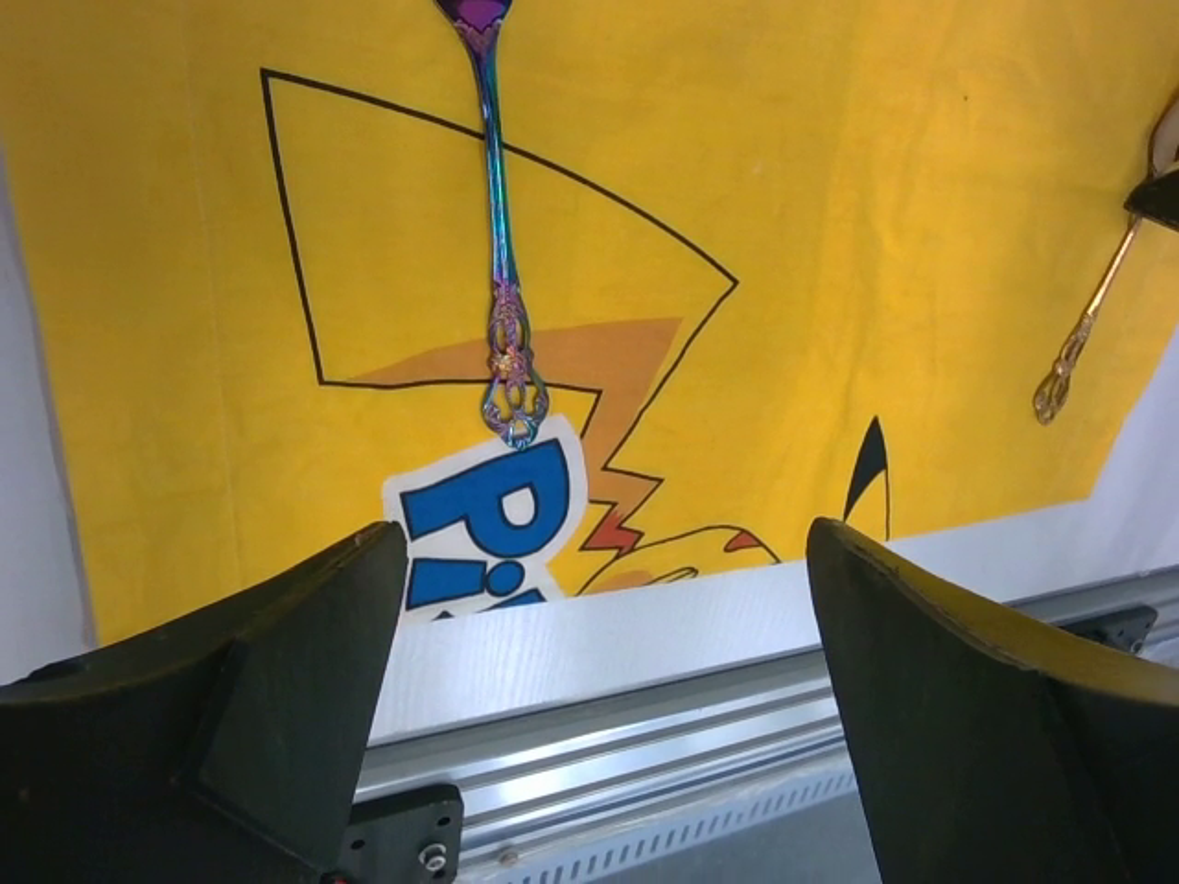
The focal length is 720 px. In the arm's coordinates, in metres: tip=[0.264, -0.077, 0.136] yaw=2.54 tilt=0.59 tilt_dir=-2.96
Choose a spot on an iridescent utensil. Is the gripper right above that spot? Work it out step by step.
Iridescent utensil: pixel (513, 418)
Spot straight below the gripper: (456, 357)
Gap right in the picture ≈ 0.019 m
Gap up in the picture ≈ -0.027 m
Picture right, in the arm's axes = (cos(yaw), sin(yaw)) = (cos(2.54), sin(2.54)) = (-0.824, 0.566)
Picture up, in the arm's axes = (-sin(yaw), cos(yaw)) = (-0.566, -0.824)
Move = gap right · picture right + gap up · picture up = 0.019 · (-0.824, 0.566) + (-0.027) · (-0.566, -0.824) = (0.000, 0.033) m
New position = tip + move = (0.264, -0.077) + (0.000, 0.033) = (0.264, -0.044) m
Length of the move = √(0.000² + 0.033²) = 0.033 m
Lined up (within 0.02 m)? 0.033 ≥ 0.02, so no
